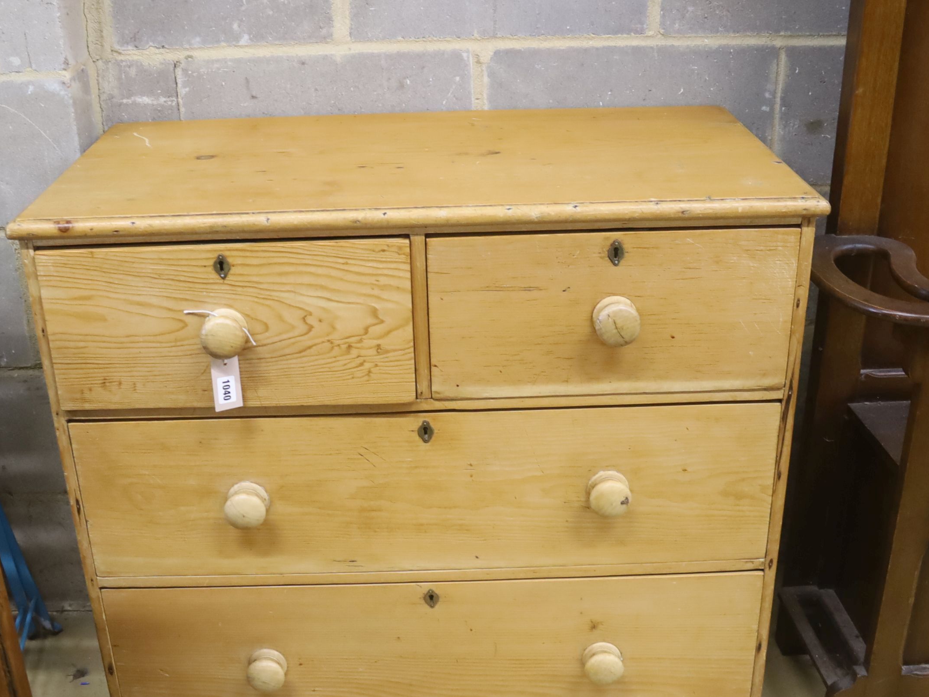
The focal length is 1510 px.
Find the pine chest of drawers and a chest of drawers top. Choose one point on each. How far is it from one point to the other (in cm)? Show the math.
Pine chest of drawers: at (426, 426), depth ≈ 186.7 cm
Chest of drawers top: at (418, 177), depth ≈ 185.1 cm
Difference in the image plane ≈ 30.5 cm
Depth difference = 186.7 - 185.1 = 1.6 cm
Total distance = sqrt(difference in the image plane^2 + depth difference^2) = sqrt(30.5^2 + 1.6^2) = 30.5 cm
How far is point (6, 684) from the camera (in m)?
1.668
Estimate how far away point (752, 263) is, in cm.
178.5
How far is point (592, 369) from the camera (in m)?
1.834
